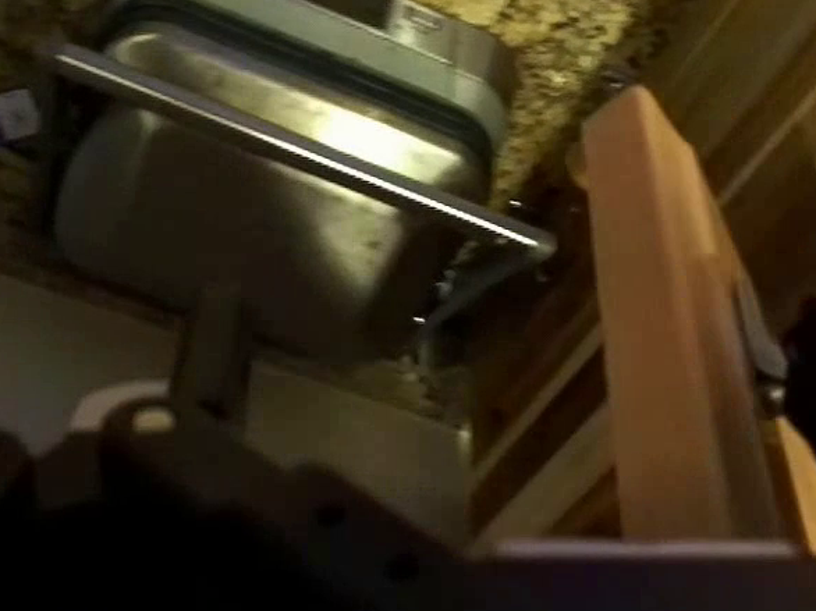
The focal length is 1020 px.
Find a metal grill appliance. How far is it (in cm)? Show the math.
Location: (287, 157)
Endpoints: (57, 56), (547, 256)
Size in the image = √((547 − 57)² + (256 − 56)²) = 529 px
Actual size ≈ 31.8 cm
Distance from the camera = focal length × actual size / size in the image = 1020 × 31.8 / 529 = 61.3 cm
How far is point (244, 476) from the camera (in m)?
0.100
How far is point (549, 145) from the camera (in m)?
0.832
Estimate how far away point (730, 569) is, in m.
0.095
